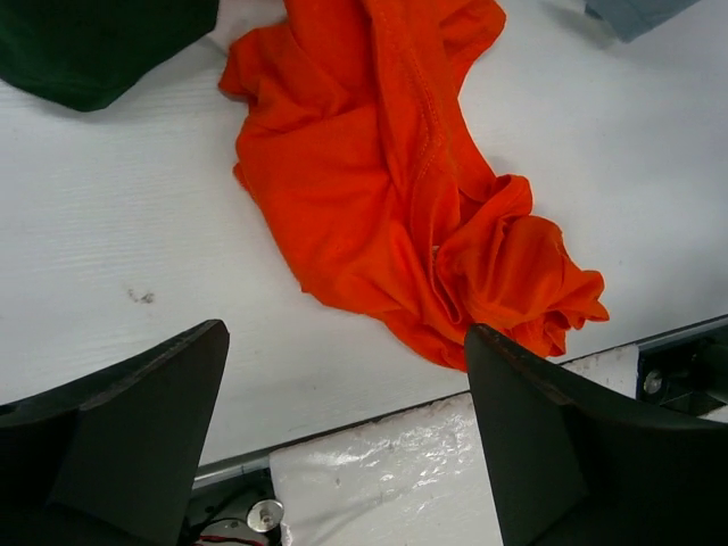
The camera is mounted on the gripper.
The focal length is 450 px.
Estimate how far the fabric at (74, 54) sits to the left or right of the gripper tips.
Left: 14.4 centimeters.
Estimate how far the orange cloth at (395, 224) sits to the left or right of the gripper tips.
Right: 2.8 centimeters.
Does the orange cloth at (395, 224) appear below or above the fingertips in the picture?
Above.
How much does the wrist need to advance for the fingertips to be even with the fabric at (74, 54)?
15.4 centimeters.
